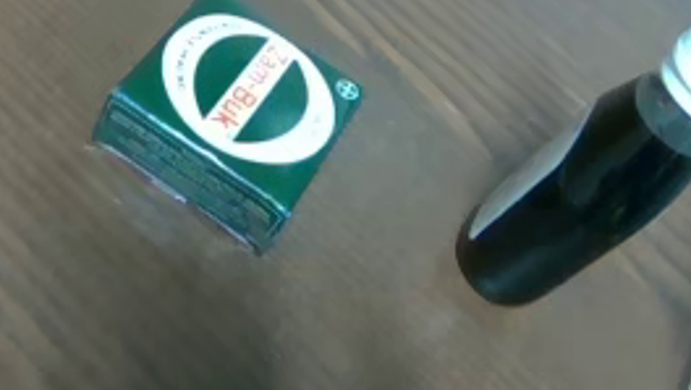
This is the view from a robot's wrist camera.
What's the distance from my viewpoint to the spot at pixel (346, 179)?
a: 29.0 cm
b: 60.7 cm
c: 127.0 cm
a
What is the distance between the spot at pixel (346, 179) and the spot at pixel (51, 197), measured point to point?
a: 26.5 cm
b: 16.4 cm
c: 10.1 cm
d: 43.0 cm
c
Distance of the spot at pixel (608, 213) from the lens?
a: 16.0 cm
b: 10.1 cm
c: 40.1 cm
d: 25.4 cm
d
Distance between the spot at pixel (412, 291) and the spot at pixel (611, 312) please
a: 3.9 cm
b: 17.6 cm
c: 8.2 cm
c
